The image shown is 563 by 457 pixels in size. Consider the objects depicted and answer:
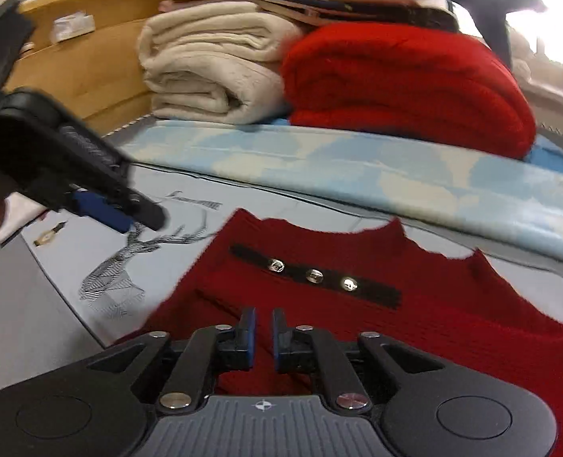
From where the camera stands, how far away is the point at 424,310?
0.25 meters

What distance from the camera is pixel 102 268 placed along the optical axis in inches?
14.14

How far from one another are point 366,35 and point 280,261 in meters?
0.49

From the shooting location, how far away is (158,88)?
872 mm

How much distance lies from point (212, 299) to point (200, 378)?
0.714 feet

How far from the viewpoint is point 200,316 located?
260 millimetres

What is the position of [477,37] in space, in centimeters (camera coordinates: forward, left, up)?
(49.5, -47.9, 46.8)

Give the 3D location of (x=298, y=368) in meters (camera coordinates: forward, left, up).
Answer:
(0.089, -0.006, -0.045)

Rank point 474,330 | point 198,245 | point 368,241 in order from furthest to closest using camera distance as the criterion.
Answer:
point 198,245 → point 368,241 → point 474,330

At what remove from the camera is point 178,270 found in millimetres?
343

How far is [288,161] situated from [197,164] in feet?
0.58

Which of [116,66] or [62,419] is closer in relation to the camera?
[62,419]

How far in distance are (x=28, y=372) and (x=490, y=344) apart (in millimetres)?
485

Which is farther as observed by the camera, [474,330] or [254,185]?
[254,185]

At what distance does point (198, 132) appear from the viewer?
76.2 cm

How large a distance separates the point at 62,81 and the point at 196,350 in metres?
1.06

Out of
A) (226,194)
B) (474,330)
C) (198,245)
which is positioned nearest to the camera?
(474,330)

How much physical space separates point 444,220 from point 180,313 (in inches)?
13.32

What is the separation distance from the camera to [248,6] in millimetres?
625

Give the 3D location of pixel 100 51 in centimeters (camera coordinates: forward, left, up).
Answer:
(76.2, 61.0, 62.7)

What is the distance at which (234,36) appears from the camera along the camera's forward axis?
67.4 centimetres

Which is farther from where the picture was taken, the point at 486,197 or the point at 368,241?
the point at 486,197

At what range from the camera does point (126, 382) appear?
57mm
